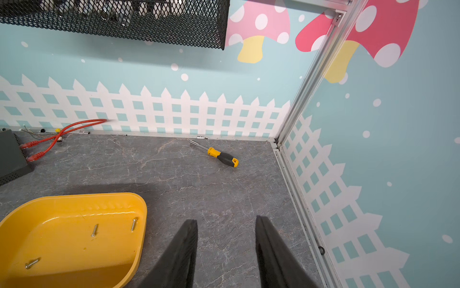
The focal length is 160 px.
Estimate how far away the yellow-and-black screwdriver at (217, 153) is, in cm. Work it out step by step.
Physical span ≈ 19.3 cm
Edges: (190, 140), (238, 164)
Span in pixels = sqrt((238 - 190)^2 + (164 - 140)^2) = 54 px
Distance = focal length * physical span / span in pixels = 160 * 19.3 / 54 = 57.2 cm
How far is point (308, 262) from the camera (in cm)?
39.4
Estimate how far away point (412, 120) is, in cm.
28.8
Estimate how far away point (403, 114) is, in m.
0.30
